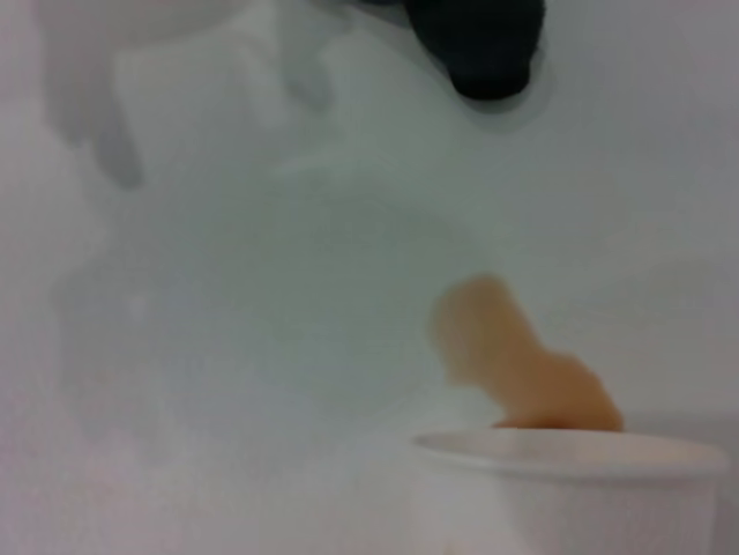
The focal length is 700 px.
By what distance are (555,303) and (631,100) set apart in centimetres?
7.8

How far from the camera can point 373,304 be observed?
0.223m

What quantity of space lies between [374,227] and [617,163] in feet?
0.280

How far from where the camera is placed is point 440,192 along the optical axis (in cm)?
23.3

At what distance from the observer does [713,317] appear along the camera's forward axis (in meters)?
0.227

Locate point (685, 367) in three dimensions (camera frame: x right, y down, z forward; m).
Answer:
(0.097, 0.028, 0.223)

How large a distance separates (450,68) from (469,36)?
0.013 m

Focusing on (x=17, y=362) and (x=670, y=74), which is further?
(x=670, y=74)

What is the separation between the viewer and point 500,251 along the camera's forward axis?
229mm

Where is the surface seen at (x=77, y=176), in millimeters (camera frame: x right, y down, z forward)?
(-97, -34, 230)

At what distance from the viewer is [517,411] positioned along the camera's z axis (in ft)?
0.713

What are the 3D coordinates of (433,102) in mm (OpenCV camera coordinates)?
(19, -61, 240)

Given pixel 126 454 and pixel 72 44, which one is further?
pixel 72 44

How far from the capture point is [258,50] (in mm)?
242

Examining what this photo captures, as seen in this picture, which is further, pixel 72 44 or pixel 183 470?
pixel 72 44

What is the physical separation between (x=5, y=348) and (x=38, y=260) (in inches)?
1.13

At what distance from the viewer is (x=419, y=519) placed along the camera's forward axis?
0.209 m

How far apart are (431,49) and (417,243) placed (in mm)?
64

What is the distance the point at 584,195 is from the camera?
0.235m

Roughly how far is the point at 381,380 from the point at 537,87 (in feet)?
0.376

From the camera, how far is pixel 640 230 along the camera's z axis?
233 millimetres
